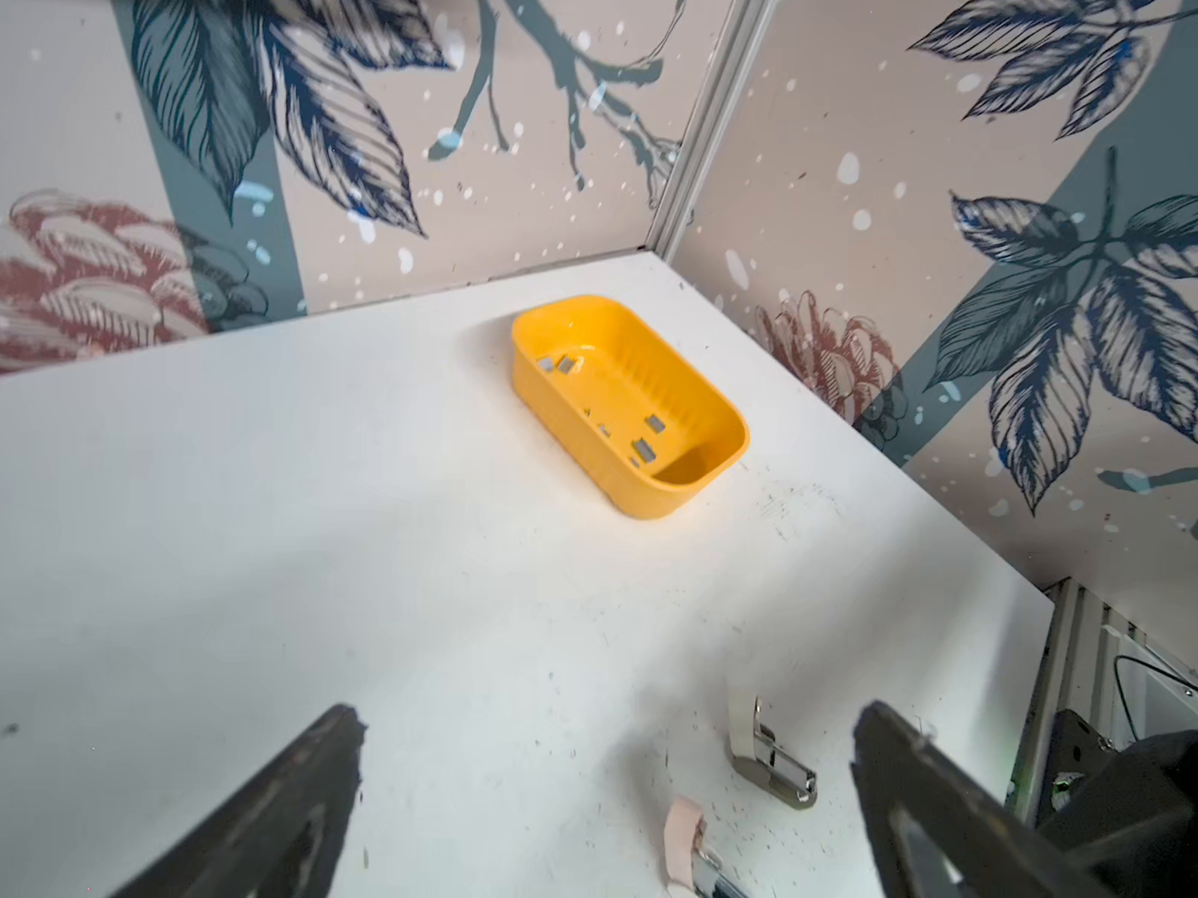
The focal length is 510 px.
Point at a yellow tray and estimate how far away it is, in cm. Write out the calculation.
Pixel: (616, 394)
Opposite edges: (541, 307), (702, 487)
Span in pixels = sqrt((702 - 541)^2 + (487 - 307)^2) = 241 px
True span: about 24.6 cm
Distance from the camera = focal length * true span / span in pixels = 510 * 24.6 / 241 = 52.1 cm
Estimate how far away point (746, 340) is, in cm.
75.5
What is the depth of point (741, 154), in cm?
73.7
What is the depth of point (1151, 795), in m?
0.16
